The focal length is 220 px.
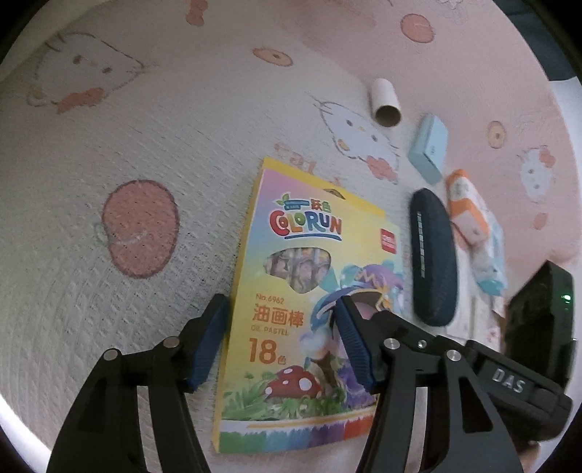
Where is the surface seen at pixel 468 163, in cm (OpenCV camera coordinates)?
(37.4, -16.3, 32.6)

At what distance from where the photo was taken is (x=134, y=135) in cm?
11.6

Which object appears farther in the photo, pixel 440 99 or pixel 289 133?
pixel 440 99

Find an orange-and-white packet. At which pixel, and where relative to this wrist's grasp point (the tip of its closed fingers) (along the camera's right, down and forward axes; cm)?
(467, 211), offset (26.4, -8.0, 11.6)

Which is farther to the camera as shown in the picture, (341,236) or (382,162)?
(382,162)

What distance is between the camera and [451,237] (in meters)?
0.201

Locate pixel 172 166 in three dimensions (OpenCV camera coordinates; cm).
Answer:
(-7.2, -4.8, 12.3)

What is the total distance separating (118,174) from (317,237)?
0.132 m

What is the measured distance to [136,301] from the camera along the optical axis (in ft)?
0.300

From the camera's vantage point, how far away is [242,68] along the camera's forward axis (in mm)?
182

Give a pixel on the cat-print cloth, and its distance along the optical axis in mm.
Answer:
(145, 163), 115 mm

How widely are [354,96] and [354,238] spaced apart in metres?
0.236

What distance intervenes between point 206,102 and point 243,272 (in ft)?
0.468

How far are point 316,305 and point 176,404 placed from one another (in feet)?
0.288

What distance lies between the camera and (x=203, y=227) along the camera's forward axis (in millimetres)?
119

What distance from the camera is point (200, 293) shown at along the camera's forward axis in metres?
0.108

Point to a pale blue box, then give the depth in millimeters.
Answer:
[427,147], 256 millimeters

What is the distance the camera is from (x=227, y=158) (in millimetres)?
141

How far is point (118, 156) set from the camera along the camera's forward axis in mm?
108

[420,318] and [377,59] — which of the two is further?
[377,59]
